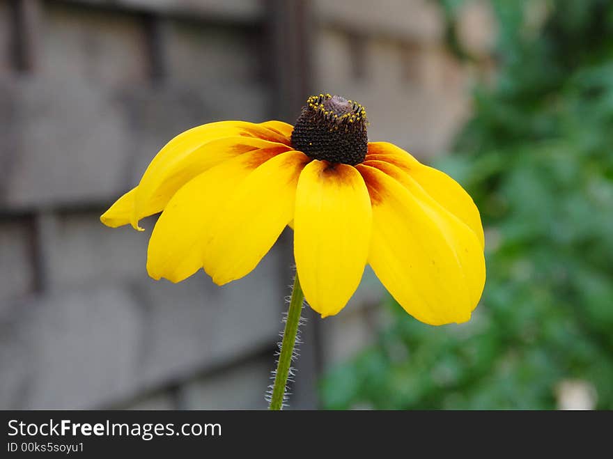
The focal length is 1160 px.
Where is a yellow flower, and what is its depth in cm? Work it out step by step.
Position in the image: (321, 211)
Edge pixels: (143, 180), (483, 244)
Size in pixels = sqrt((483 - 143)^2 + (244 - 180)^2) = 346 px
Actual size: about 7.5 cm
Distance from the camera = focal length * actual size / size in pixels = 1160 * 7.5 / 346 = 25.1 cm
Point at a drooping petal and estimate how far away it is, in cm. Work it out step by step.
Position in the image: (422, 249)
Edge pixels: (373, 161), (464, 321)
Size in pixels = sqrt((464 - 373)^2 + (321 - 161)^2) = 184 px
Actual size: about 4.0 cm
Distance from the camera = focal length * actual size / size in pixels = 1160 * 4.0 / 184 = 25.2 cm
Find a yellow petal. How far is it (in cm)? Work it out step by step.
Position in the image: (197, 159)
Edge pixels: (134, 196), (260, 125)
Size in pixels = sqrt((260 - 134)^2 + (196 - 125)^2) = 145 px
Actual size: about 3.3 cm
Distance from the camera = focal length * actual size / size in pixels = 1160 * 3.3 / 145 = 26.4 cm
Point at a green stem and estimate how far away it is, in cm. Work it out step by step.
Position in the image: (288, 345)
Edge pixels: (275, 408), (297, 274)
Size in pixels = sqrt((297 - 275)^2 + (408 - 274)^2) = 136 px
Actual size: about 2.9 cm
Distance from the camera = focal length * actual size / size in pixels = 1160 * 2.9 / 136 = 24.7 cm
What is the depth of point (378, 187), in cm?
26.6
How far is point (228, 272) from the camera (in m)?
0.246
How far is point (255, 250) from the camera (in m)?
0.244
